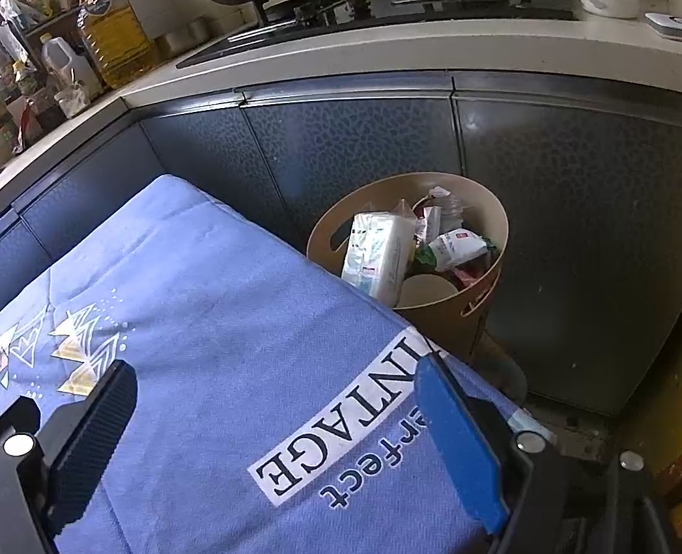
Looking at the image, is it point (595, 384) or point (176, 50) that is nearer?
point (595, 384)

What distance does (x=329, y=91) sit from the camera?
0.517 metres

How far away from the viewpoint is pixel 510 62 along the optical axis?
348 mm

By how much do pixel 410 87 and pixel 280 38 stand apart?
25.0 cm

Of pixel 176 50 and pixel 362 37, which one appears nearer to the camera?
pixel 362 37

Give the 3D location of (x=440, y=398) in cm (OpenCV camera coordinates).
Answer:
(2.9, 3.4, 10.7)

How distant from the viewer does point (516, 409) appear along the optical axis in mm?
228

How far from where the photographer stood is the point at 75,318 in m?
0.369

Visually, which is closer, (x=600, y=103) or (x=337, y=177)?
(x=600, y=103)

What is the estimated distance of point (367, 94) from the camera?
491mm

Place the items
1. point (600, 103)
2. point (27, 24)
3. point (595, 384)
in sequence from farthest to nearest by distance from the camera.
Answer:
point (27, 24), point (595, 384), point (600, 103)

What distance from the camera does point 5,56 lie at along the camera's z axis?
793 millimetres

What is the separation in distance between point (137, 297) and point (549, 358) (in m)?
0.665

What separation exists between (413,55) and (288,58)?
0.184 m

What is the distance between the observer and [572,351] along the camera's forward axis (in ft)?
1.979

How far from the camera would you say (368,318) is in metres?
0.290

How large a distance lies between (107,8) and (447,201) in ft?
3.314

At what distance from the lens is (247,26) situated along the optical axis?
103.4 centimetres

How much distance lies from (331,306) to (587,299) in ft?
1.432

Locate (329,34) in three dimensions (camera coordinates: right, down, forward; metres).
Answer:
(-0.004, -0.342, 0.493)

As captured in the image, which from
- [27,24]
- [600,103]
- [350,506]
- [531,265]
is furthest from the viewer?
[27,24]

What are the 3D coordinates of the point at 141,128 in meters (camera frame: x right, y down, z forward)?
(-0.473, -0.361, 0.829)

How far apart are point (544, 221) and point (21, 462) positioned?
55.0 cm
